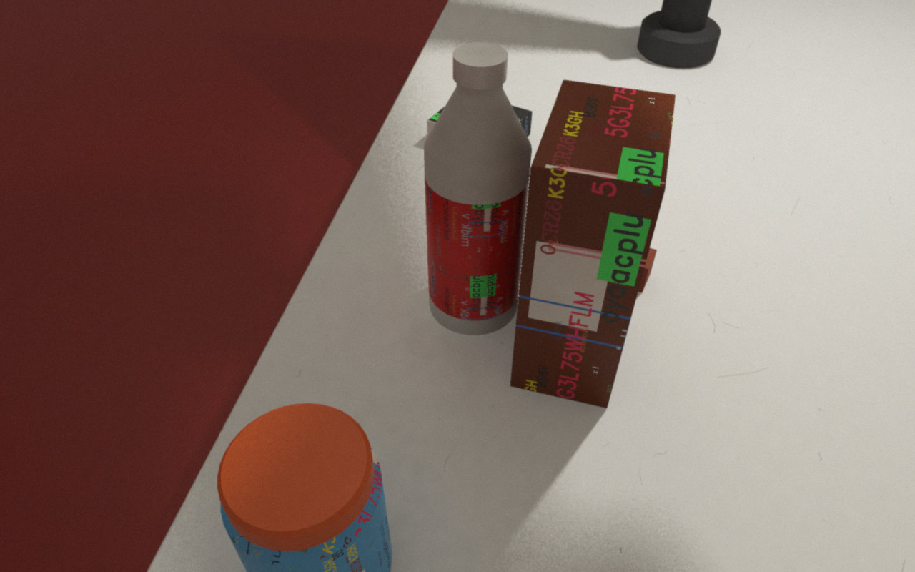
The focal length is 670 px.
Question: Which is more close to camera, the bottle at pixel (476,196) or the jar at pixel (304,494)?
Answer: jar

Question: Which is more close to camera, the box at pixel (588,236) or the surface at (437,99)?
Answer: box at pixel (588,236)

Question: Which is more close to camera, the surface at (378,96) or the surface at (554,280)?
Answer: surface at (554,280)

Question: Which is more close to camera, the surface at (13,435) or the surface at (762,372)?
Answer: surface at (762,372)

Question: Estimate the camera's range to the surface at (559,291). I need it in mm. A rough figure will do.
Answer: 372

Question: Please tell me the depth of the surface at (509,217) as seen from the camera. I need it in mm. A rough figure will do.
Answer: 409

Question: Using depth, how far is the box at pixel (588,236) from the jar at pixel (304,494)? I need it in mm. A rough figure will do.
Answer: 182

